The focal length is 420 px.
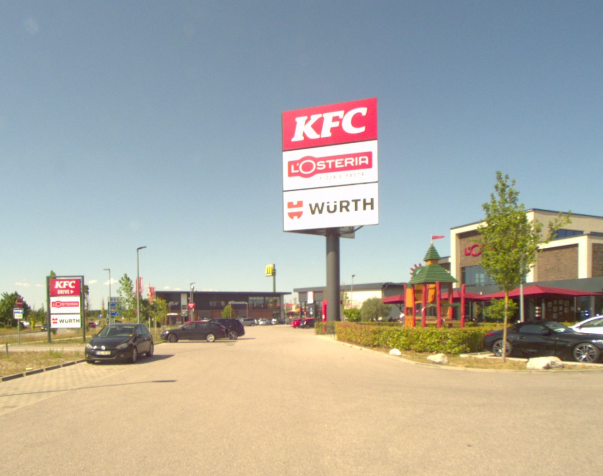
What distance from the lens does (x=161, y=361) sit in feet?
52.3

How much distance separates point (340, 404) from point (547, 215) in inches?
1298

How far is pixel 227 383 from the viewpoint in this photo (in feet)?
33.6

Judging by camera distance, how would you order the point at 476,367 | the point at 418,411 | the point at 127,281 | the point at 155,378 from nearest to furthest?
the point at 418,411, the point at 155,378, the point at 476,367, the point at 127,281

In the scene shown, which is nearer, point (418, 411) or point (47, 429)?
point (47, 429)

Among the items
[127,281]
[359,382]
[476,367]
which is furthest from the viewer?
[127,281]

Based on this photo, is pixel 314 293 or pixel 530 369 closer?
pixel 530 369

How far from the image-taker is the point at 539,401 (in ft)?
26.1

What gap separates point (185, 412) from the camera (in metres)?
6.99

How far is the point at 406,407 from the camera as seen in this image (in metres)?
7.40

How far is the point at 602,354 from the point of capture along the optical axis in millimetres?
12613

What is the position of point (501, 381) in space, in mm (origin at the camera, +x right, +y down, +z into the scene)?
(4882, 3561, 10365)

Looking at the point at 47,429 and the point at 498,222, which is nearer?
the point at 47,429

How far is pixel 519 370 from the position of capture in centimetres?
1211

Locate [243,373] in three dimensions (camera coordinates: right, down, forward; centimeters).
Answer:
(-181, 411, 1227)

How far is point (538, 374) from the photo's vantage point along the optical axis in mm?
11304

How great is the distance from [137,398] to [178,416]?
2139 mm

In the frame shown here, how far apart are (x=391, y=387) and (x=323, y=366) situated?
451cm

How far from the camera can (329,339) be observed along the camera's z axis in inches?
1175

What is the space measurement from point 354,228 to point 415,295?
1944 cm

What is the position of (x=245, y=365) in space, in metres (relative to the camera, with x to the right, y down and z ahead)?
(-2.02, 4.47, 14.16)

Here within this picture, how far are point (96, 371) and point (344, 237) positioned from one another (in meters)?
31.2

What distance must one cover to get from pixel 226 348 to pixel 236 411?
1652cm
